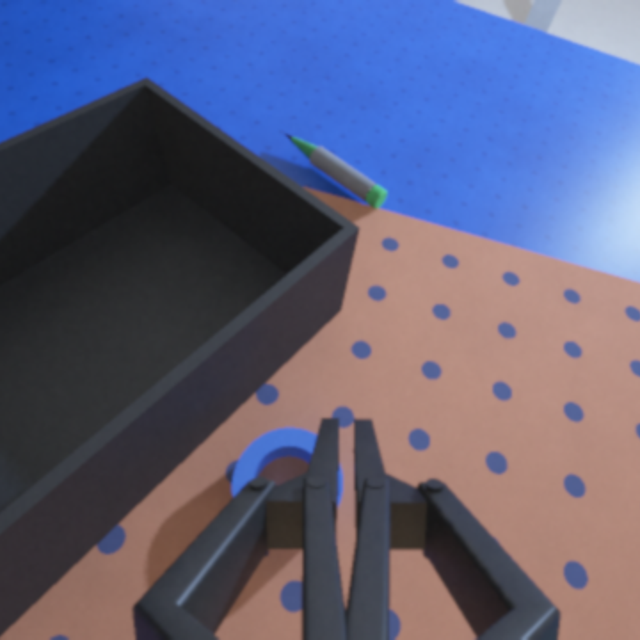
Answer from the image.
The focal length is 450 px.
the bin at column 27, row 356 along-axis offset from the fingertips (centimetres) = 7.1
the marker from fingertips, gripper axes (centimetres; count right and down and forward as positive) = -0.4, -11.0, +18.0
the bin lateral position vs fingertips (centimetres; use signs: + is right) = -16.4
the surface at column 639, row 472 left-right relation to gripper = right
